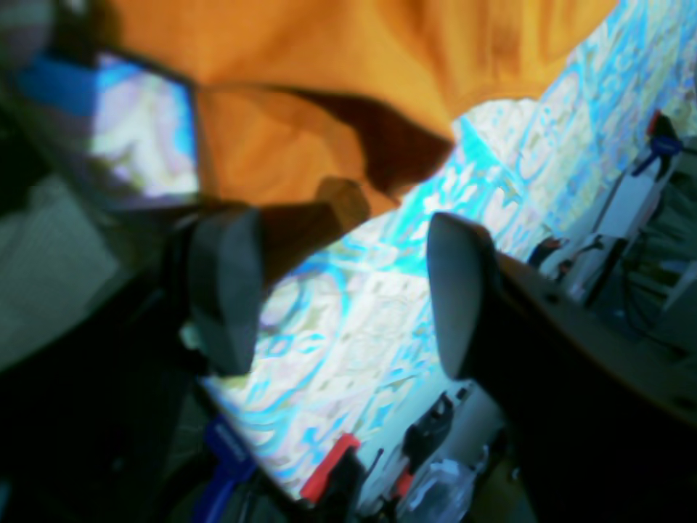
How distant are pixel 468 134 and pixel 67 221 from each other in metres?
0.783

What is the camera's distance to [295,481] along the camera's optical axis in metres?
0.259

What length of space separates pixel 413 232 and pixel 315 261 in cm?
7.2

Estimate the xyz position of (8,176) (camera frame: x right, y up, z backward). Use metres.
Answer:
(-0.564, 0.141, -0.638)

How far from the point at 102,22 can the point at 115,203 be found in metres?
0.039

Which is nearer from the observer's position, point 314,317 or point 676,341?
point 314,317

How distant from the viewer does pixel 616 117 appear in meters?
0.418

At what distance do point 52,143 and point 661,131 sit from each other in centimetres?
74.8

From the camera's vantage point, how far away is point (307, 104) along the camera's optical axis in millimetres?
114

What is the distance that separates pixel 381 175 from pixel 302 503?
9.65 inches

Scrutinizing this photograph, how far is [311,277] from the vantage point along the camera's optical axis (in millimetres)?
166

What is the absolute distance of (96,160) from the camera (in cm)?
8.8

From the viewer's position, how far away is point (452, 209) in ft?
0.773

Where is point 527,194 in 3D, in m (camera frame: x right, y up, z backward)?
(0.145, 0.055, -0.329)

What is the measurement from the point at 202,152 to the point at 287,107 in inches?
1.05

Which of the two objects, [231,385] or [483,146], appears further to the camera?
[483,146]

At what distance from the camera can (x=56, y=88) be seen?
78mm

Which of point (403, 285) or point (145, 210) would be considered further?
point (403, 285)

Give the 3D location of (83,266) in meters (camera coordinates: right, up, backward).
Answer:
(-0.531, -0.011, -0.778)

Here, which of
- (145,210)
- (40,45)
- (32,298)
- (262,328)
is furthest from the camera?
(32,298)

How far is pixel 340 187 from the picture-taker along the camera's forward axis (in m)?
0.134

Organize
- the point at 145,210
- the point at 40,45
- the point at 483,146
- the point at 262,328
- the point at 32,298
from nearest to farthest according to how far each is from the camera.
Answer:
the point at 40,45 → the point at 145,210 → the point at 262,328 → the point at 483,146 → the point at 32,298

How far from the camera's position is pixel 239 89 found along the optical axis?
9.9 cm
